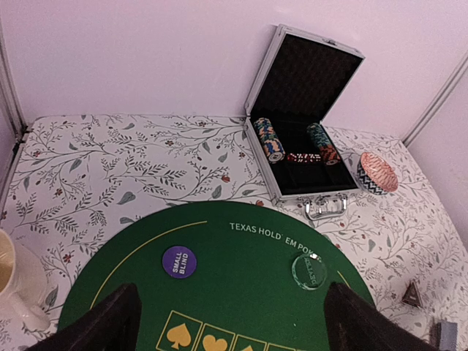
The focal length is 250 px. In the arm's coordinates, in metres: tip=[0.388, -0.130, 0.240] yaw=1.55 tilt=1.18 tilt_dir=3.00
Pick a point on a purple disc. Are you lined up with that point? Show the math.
Purple disc: at (179, 259)
Where the gripper would land if lowered straight down: (182, 332)
Gap right in the picture ≈ -0.012 m
Gap up in the picture ≈ 0.099 m
Picture right, in the arm's axes = (cos(yaw), sin(yaw)) = (cos(1.55), sin(1.55)) = (0.021, 1.000)
Picture up, in the arm's axes = (-sin(yaw), cos(yaw)) = (-1.000, 0.021)
Move = gap right · picture right + gap up · picture up = -0.012 · (0.021, 1.000) + 0.099 · (-1.000, 0.021) = (-0.099, -0.010) m
New position = tip + move = (0.388, -0.130) + (-0.099, -0.010) = (0.289, -0.140) m
Distance to move = √((-0.099)² + (-0.010)²) = 0.100 m
Lined up (within 0.02 m)? 0.100 ≥ 0.02, so no
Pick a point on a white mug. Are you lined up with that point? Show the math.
White mug: at (23, 262)
Where the gripper would land if lowered straight down: (182, 332)
Gap right in the picture ≈ -0.227 m
Gap up in the picture ≈ 0.041 m
Picture right, in the arm's axes = (cos(yaw), sin(yaw)) = (cos(1.55), sin(1.55)) = (0.021, 1.000)
Picture up, in the arm's axes = (-sin(yaw), cos(yaw)) = (-1.000, 0.021)
Move = gap right · picture right + gap up · picture up = -0.227 · (0.021, 1.000) + 0.041 · (-1.000, 0.021) = (-0.046, -0.226) m
New position = tip + move = (0.388, -0.130) + (-0.046, -0.226) = (0.342, -0.356) m
Distance to move = √((-0.046)² + (-0.226)²) = 0.231 m
Lined up (within 0.02 m)? 0.231 ≥ 0.02, so no
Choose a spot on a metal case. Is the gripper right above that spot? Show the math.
Metal case: at (325, 204)
Where the gripper would land if lowered straight down: (182, 332)
Gap right in the picture ≈ 0.254 m
Gap up in the picture ≈ 0.236 m
Picture right, in the arm's axes = (cos(yaw), sin(yaw)) = (cos(1.55), sin(1.55)) = (0.021, 1.000)
Picture up, in the arm's axes = (-sin(yaw), cos(yaw)) = (-1.000, 0.021)
Move = gap right · picture right + gap up · picture up = 0.254 · (0.021, 1.000) + 0.236 · (-1.000, 0.021) = (-0.231, 0.259) m
New position = tip + move = (0.388, -0.130) + (-0.231, 0.259) = (0.157, 0.129) m
Distance to move = √((-0.231)² + 0.259²) = 0.347 m
Lined up (within 0.02 m)? 0.347 ≥ 0.02, so no
